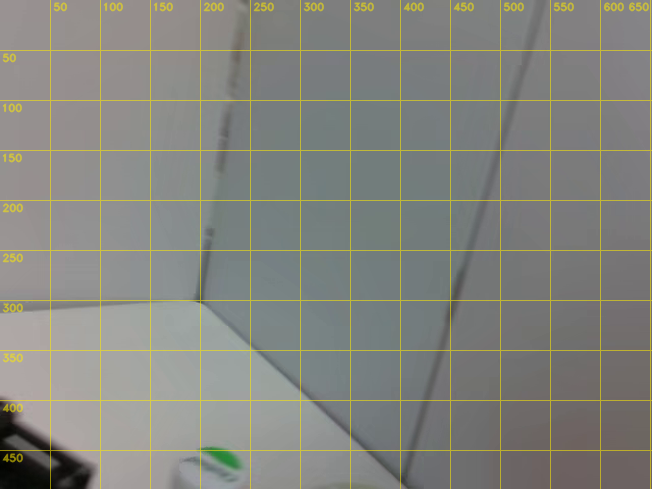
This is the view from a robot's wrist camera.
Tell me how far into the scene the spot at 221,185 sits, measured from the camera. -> 829 mm, roughly.
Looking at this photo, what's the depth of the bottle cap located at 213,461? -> 274 mm or so.
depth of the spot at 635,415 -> Roughly 429 mm from the viewpoint.
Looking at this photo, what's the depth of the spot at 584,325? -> The camera is 456 mm from the spot at 584,325.
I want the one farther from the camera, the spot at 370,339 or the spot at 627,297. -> Farther: the spot at 370,339
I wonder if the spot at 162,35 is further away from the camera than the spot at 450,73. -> yes
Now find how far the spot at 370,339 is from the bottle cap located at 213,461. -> Straight line: 367 mm.
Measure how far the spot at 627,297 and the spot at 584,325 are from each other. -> That's roughly 38 mm.
